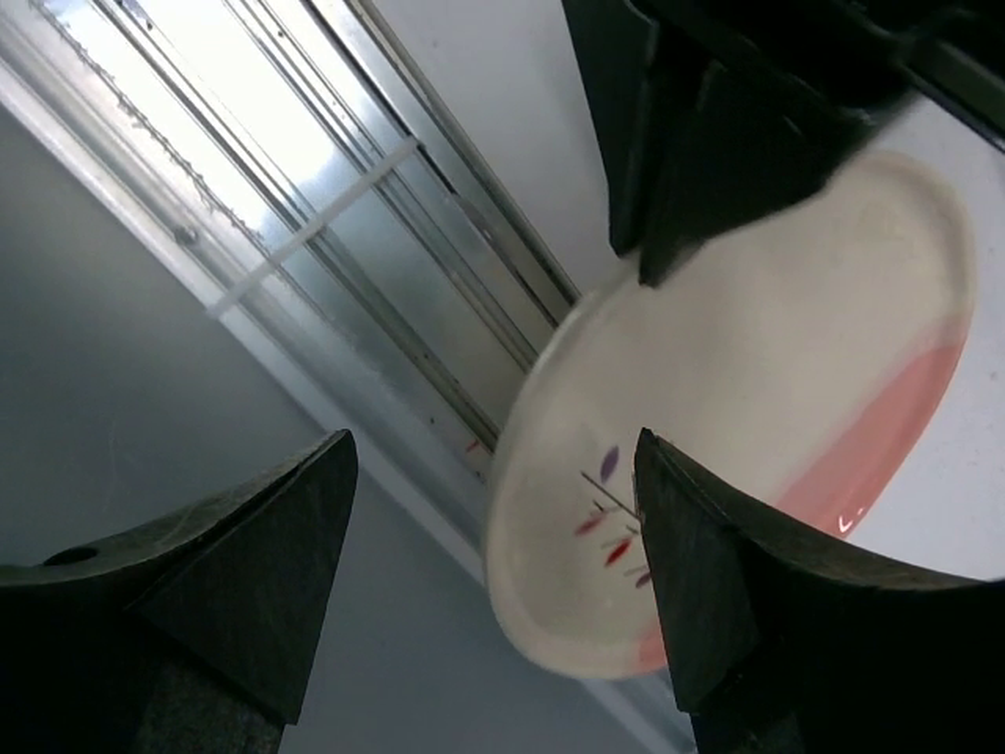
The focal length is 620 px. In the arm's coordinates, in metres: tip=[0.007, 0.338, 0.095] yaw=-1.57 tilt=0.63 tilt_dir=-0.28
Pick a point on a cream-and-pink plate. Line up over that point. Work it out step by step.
Cream-and-pink plate: at (793, 357)
Going straight down, the gripper lands at: (459, 361)
Error right in the image ≈ 0.135 m
Error up in the image ≈ -0.004 m
Image right, in the arm's axes = (cos(yaw), sin(yaw)) = (cos(-1.57), sin(-1.57)) = (0.001, -1.000)
Image up, in the arm's axes = (-sin(yaw), cos(yaw)) = (1.000, 0.001)
Move = error right · image right + error up · image up = 0.135 · (0.001, -1.000) + (-0.004) · (1.000, 0.001) = (-0.004, -0.135) m
New position = tip + move = (0.007, 0.338) + (-0.004, -0.135) = (0.003, 0.203) m
Distance to move = √((-0.004)² + (-0.135)²) = 0.135 m
Lined up already (within 0.02 m)? 0.135 ≥ 0.02, so no
